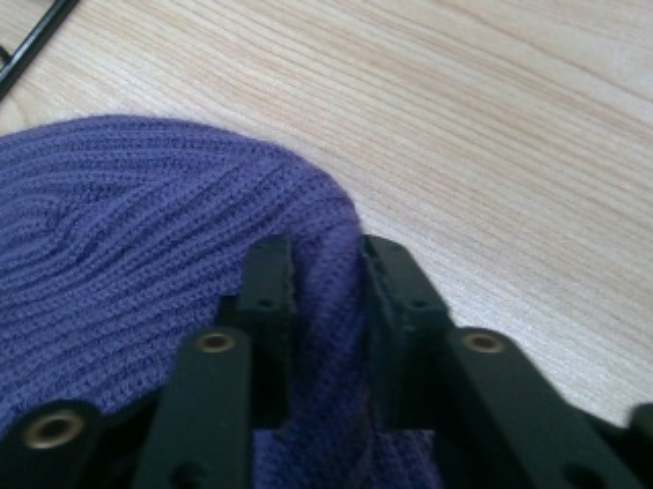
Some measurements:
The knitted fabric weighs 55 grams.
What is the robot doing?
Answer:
The gripper seems to be grasping a piece of knitted fabric by its edge.
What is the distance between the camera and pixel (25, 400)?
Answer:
9.1 centimetres.
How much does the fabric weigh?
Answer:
The knitted fabric weighs 55 grams.
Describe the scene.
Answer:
A purple ribbed knit item, possibly a beanie, lies on a light wood-grain surface. Two dark gripper fingers are positioned on either side of its edge. Part of a thin black object shows in the top left corner.
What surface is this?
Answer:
A light wood-grain tabletop.
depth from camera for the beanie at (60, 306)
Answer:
10.0 centimetres.
